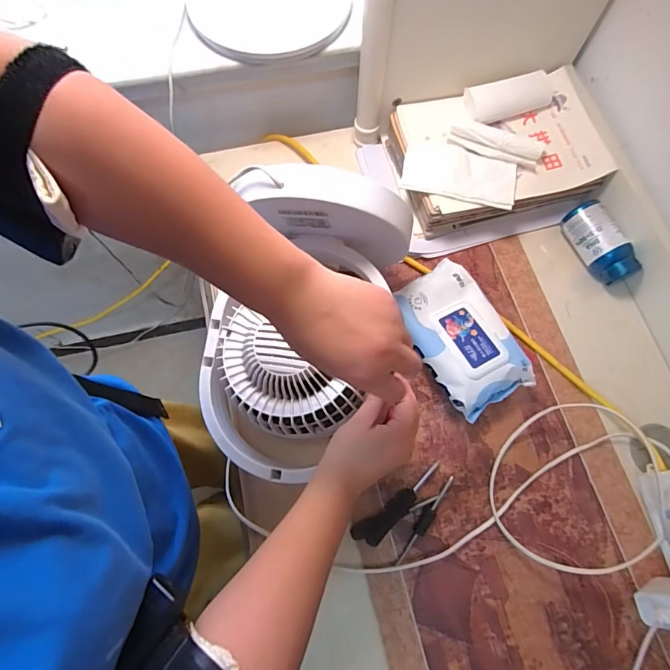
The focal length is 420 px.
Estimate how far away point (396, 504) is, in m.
0.49
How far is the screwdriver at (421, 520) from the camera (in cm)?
49.3
